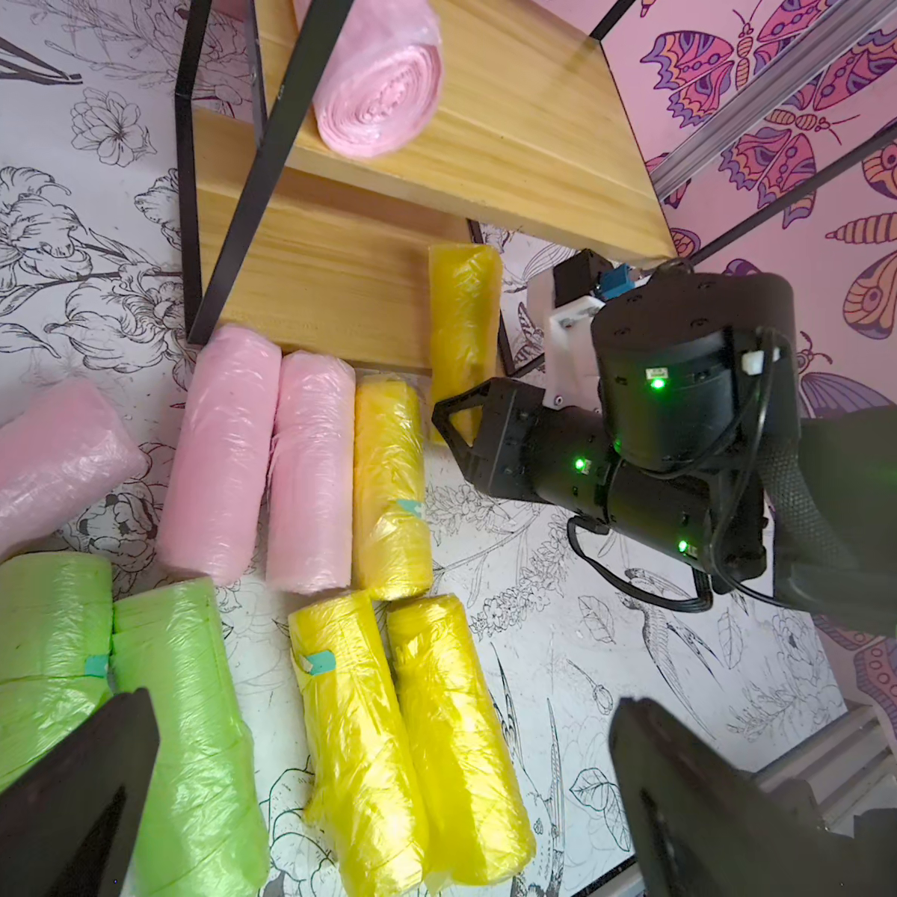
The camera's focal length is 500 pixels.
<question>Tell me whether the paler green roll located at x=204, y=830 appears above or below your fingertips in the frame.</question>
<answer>Below</answer>
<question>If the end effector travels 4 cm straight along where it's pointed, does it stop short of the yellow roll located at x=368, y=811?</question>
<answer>Yes</answer>
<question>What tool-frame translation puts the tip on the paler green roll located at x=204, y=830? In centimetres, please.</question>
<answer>7.9 cm left, then 15.2 cm down, then 6.1 cm forward</answer>
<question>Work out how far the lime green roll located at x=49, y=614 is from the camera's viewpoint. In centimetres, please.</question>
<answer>21.7 cm</answer>
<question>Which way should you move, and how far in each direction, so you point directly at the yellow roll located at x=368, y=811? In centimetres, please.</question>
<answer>1.0 cm left, then 18.7 cm down</answer>
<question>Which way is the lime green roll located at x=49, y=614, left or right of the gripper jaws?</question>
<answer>Left</answer>
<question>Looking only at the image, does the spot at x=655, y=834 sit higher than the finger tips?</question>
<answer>No</answer>
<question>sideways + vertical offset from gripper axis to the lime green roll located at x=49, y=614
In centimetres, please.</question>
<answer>14.6 cm left, then 7.3 cm down</answer>
